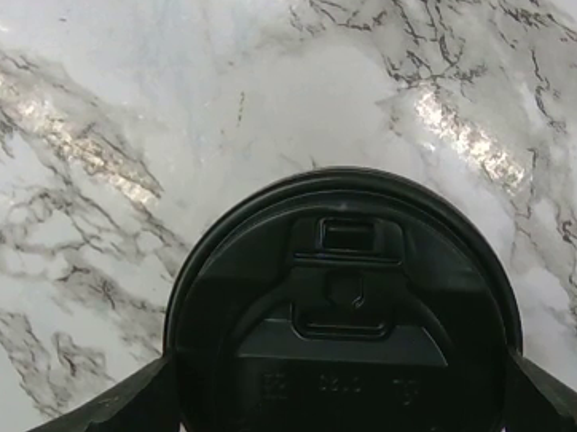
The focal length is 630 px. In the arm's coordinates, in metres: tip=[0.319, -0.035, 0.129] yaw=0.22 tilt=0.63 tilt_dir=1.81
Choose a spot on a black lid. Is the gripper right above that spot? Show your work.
Black lid: pixel (343, 318)
Spot straight below the gripper: (342, 372)
Offset right in the picture: about 0.001 m
Offset up in the picture: about 0.014 m
Picture right, in the arm's axes = (cos(yaw), sin(yaw)) = (cos(0.22), sin(0.22)) = (0.976, 0.218)
Picture up, in the arm's axes = (-sin(yaw), cos(yaw)) = (-0.218, 0.976)
Move = offset right * picture right + offset up * picture up = 0.001 * (0.976, 0.218) + 0.014 * (-0.218, 0.976) = (-0.002, 0.014) m
New position = tip + move = (0.319, -0.035) + (-0.002, 0.014) = (0.317, -0.021) m
Length of the move = sqrt((-0.002)^2 + 0.014^2) = 0.014 m
Lined up (within 0.02 m)? 0.014 < 0.02, so yes
